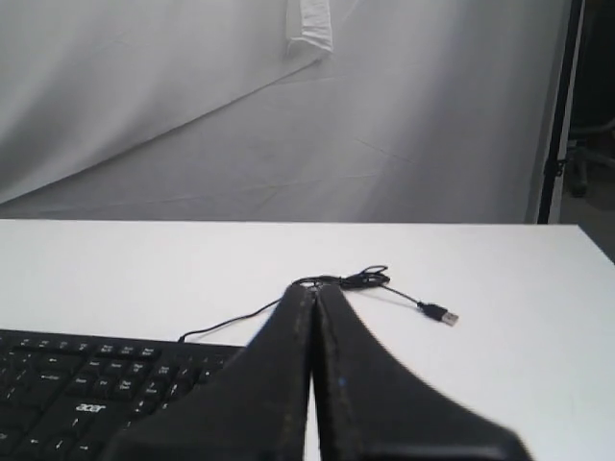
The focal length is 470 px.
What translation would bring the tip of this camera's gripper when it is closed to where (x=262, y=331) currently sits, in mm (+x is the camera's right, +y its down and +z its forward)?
(-10, -11, -30)

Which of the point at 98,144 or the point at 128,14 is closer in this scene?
the point at 128,14

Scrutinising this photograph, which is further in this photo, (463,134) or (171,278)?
(463,134)

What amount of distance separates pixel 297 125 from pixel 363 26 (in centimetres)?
25.7

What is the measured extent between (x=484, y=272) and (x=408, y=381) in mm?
523

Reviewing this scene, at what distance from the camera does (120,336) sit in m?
0.471

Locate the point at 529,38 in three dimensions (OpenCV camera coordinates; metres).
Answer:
(0.453, -0.350, 0.972)

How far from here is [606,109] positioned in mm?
2213

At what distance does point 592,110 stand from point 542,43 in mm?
1515

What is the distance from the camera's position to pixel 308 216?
1.191 metres

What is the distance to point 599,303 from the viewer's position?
0.492 metres

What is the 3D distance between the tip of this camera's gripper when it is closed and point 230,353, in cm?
31.0

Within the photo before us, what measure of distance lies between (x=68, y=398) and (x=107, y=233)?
1.174ft

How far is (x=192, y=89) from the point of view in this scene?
3.609 feet

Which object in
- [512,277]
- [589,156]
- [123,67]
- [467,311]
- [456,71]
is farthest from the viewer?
[589,156]

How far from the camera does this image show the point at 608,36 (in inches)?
82.11

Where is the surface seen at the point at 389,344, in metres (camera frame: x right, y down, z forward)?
(0.078, 0.125, 0.444)

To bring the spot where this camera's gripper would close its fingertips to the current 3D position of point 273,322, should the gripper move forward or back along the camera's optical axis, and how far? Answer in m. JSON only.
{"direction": "back", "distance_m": 0.026}

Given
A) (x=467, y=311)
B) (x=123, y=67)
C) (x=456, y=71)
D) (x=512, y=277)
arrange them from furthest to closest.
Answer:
(x=123, y=67) → (x=456, y=71) → (x=512, y=277) → (x=467, y=311)

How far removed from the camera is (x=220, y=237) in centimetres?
67.1

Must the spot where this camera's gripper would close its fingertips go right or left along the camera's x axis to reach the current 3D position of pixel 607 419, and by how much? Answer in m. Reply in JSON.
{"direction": "right", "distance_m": 0.224}

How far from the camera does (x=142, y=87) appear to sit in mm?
1110

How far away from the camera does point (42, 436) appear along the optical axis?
0.341 metres

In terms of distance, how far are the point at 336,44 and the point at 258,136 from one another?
27.5 centimetres

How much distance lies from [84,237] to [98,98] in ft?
1.861

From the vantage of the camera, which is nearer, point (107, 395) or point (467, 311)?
point (107, 395)

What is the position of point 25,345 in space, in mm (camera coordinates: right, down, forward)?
(-252, 121, 429)
